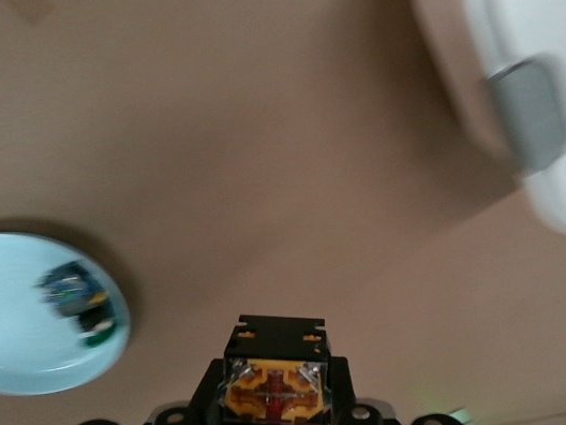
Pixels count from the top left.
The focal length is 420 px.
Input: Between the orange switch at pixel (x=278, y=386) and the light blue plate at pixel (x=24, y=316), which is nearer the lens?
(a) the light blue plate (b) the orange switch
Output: b
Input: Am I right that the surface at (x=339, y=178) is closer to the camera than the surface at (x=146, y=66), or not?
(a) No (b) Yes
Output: a
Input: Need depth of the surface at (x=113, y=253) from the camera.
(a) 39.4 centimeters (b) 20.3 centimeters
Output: a
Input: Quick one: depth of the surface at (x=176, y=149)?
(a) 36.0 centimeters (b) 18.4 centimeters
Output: a
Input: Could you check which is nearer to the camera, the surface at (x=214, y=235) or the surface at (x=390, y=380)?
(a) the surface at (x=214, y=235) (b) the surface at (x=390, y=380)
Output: a
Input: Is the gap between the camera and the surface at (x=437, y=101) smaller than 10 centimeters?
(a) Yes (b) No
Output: b
